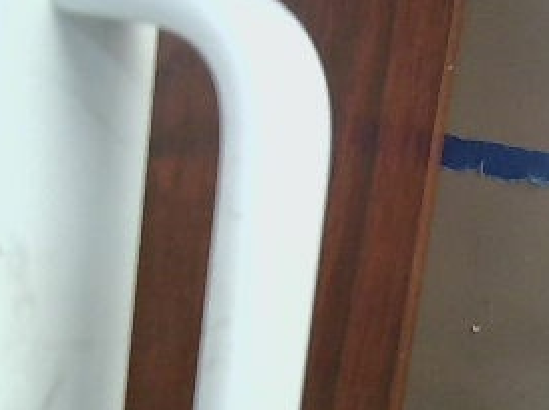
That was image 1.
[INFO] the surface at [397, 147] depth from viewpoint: 22.9 centimetres
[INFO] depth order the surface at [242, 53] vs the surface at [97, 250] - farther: the surface at [97, 250]
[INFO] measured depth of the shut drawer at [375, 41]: 20.7 centimetres
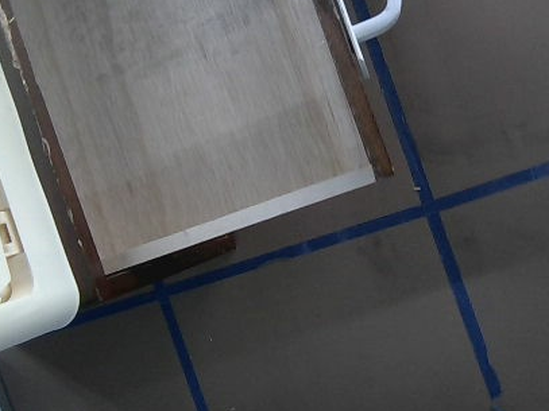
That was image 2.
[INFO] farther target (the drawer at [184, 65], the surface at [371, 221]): the surface at [371, 221]
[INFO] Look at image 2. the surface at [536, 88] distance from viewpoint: 43.8 centimetres
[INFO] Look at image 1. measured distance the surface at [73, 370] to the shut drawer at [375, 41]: 10.7 centimetres
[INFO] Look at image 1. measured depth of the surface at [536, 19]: 24.2 centimetres
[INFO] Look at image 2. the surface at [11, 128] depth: 31.0 centimetres
